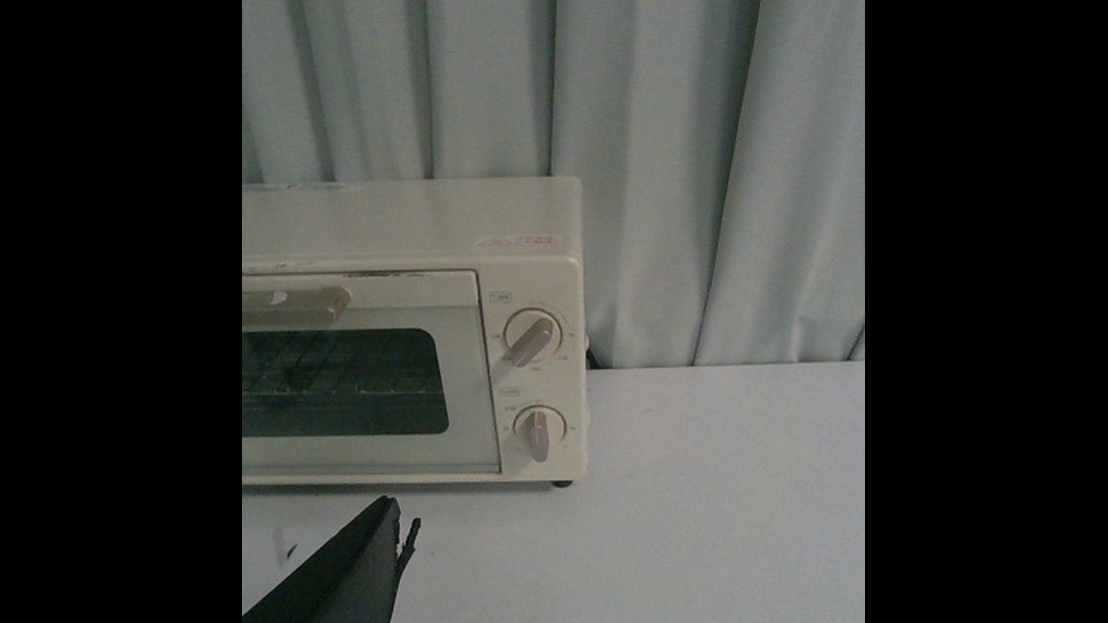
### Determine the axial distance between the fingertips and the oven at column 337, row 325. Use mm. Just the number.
266

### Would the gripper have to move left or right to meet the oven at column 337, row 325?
left

